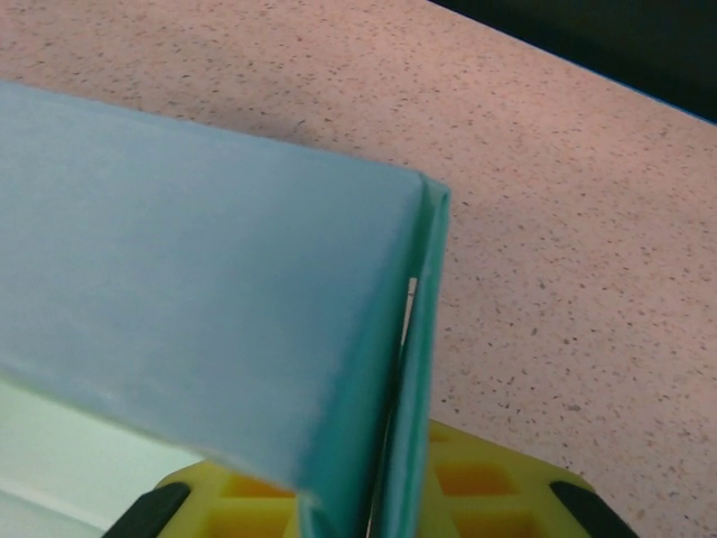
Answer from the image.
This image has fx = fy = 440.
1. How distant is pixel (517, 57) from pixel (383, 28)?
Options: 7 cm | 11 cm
11 cm
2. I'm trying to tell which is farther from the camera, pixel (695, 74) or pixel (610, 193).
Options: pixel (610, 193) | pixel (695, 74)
pixel (695, 74)
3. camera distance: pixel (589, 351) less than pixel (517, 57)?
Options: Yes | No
Yes
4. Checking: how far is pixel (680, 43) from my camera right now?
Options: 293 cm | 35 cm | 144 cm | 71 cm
35 cm
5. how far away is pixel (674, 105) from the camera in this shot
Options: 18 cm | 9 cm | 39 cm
39 cm
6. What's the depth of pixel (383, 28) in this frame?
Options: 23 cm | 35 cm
35 cm
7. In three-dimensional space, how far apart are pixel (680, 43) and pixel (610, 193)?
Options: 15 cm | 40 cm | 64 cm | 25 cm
15 cm
